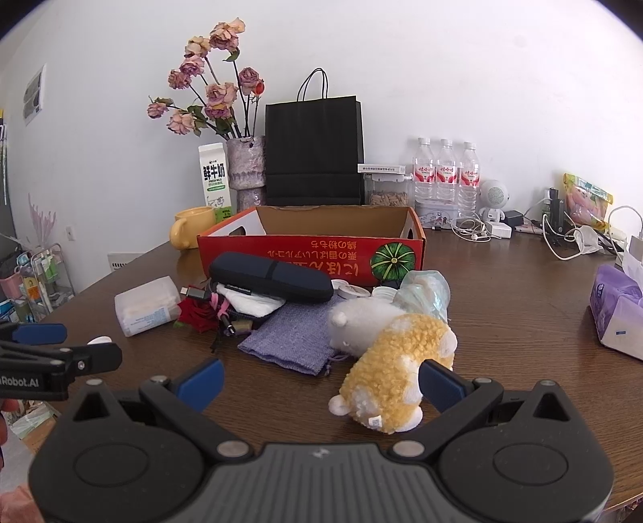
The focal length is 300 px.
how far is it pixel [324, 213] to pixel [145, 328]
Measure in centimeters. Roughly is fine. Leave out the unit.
40

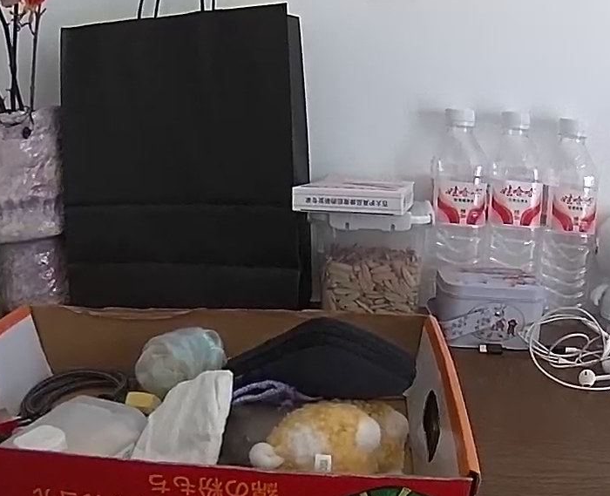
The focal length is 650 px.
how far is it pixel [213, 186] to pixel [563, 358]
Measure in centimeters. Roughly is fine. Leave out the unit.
37

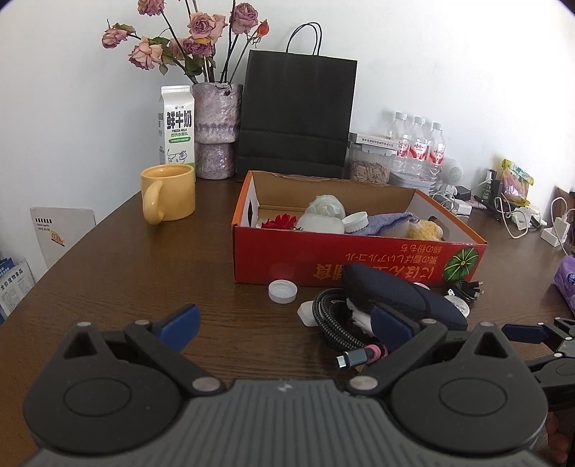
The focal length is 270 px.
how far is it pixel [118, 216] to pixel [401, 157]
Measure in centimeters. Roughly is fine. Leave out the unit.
69

